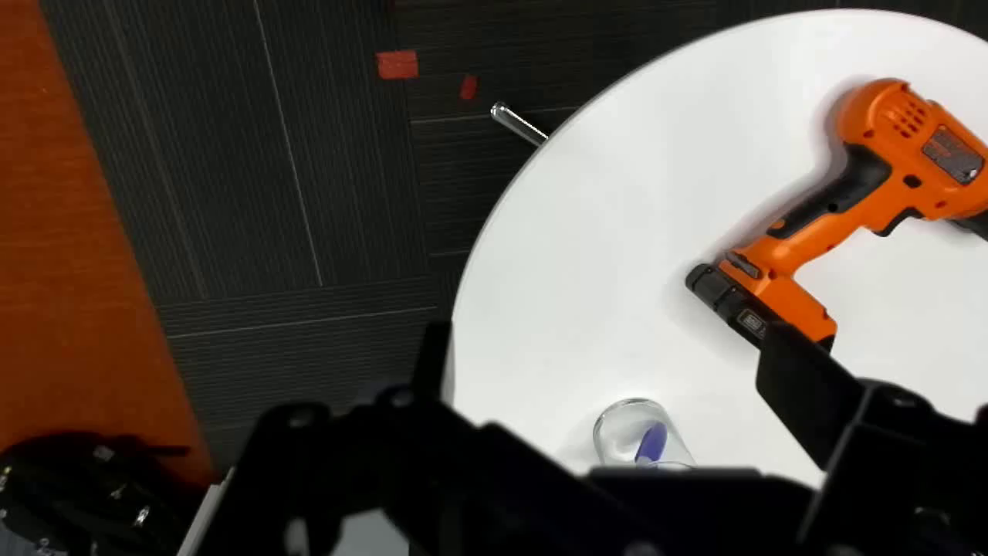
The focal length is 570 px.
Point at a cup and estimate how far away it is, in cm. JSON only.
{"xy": [615, 434], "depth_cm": 53.3}
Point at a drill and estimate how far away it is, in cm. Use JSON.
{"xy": [802, 239], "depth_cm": 42.5}
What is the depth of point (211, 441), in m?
1.33
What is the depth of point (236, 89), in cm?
100.4
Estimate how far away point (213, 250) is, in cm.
113.1
